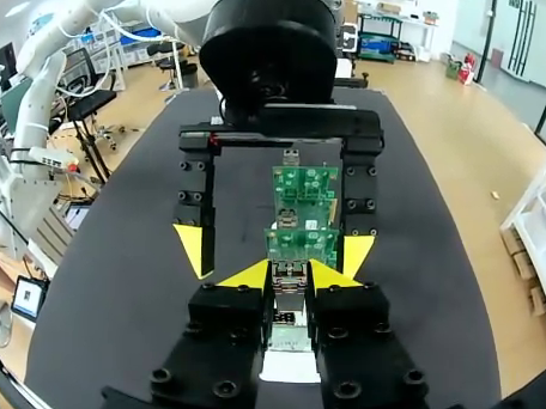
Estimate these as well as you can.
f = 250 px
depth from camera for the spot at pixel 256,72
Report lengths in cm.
I'd say 10.4 centimetres.
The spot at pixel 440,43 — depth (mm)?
I'd estimate 2973 millimetres.
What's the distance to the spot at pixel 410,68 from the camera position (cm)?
I'd say 288.9 centimetres.
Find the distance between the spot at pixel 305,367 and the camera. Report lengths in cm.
About 23.2 centimetres.
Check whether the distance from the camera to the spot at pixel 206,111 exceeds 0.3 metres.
yes
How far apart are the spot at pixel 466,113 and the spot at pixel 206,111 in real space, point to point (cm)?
Looks like 272.5 centimetres.
